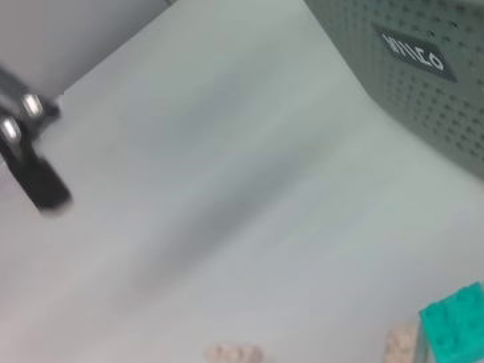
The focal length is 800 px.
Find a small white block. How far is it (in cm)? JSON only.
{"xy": [235, 362], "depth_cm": 42.6}
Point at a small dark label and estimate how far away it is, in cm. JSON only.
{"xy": [412, 51], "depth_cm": 35.6}
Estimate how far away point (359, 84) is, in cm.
55.2
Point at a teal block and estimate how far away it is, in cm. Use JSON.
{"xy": [463, 327], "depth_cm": 35.7}
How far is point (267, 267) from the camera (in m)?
0.467
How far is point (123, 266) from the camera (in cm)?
54.5
